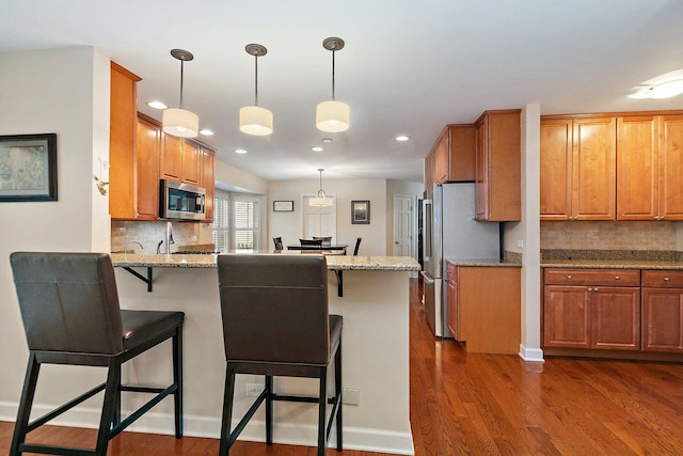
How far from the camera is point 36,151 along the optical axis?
6.68 ft

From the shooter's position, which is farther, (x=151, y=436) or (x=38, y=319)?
(x=151, y=436)

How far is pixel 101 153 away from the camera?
209cm

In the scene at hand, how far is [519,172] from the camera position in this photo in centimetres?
317

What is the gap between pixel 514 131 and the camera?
317cm

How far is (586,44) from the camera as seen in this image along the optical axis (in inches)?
79.5

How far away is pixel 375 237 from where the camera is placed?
726cm

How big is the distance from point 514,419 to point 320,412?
1481 mm

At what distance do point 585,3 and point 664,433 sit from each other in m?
2.45

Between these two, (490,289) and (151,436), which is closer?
(151,436)

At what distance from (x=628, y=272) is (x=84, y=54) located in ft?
14.7

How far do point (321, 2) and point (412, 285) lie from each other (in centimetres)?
587

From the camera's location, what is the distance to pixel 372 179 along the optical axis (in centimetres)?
731

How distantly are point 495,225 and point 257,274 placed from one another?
305 centimetres

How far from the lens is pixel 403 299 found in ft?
5.84

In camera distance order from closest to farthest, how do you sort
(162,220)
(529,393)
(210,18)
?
(210,18) < (529,393) < (162,220)

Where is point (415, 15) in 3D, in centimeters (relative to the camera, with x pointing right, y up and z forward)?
(39, 113, 174)

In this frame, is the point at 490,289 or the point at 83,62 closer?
the point at 83,62

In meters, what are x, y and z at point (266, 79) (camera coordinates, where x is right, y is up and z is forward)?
(-0.57, 1.13, 2.49)

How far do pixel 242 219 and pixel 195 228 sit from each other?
250cm

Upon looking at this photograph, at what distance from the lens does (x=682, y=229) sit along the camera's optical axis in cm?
331

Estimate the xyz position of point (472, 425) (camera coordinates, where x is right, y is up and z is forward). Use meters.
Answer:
(0.80, -1.21, 2.00)

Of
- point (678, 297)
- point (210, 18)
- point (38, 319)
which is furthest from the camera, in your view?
point (678, 297)
